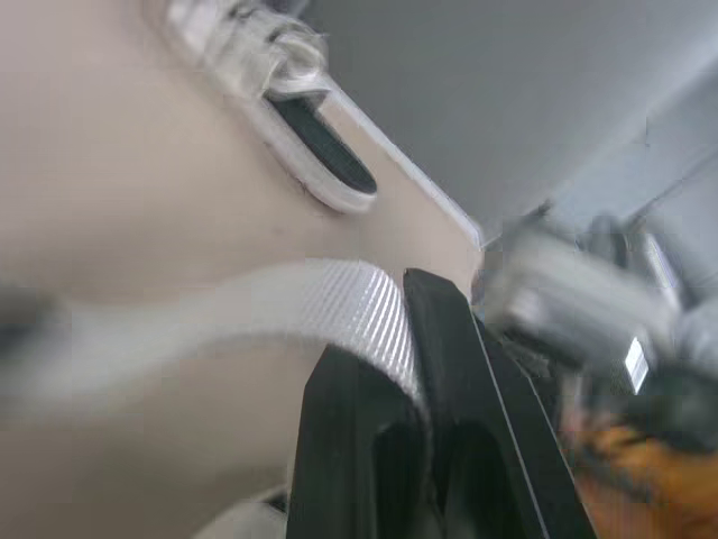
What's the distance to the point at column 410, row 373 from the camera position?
Maybe 6.3 centimetres.
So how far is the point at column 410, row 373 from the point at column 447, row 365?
Around 0.5 centimetres, point to point.
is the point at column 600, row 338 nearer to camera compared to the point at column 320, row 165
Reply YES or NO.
YES.
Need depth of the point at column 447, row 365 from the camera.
The depth is 6.2 centimetres.
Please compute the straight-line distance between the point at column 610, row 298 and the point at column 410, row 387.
Roughly 8.1 centimetres in a straight line.
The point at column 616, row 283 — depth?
Roughly 11.7 centimetres from the viewpoint.
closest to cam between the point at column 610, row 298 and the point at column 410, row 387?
It's the point at column 410, row 387.
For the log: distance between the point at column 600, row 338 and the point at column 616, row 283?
About 1.5 centimetres.
